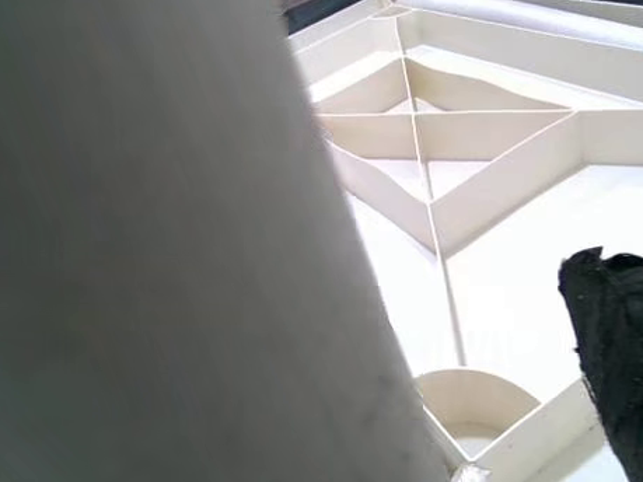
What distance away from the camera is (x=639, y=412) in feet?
0.24

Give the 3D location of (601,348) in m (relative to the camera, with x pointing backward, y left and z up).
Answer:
(-0.083, -0.041, -0.016)

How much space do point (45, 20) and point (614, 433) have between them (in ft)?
0.28

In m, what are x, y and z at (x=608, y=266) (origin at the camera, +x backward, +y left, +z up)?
(-0.088, -0.045, -0.004)

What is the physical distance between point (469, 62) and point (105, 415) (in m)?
0.35

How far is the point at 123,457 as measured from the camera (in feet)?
0.19

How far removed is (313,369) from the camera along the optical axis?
0.202 ft

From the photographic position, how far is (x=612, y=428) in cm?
8.0

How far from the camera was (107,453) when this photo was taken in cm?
5.8

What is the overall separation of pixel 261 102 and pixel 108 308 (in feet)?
0.08

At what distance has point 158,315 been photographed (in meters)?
0.05

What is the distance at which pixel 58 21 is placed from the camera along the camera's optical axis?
0.05m

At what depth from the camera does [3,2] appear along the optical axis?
4.6 centimetres

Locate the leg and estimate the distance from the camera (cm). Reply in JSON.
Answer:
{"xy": [125, 234], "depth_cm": 5.1}
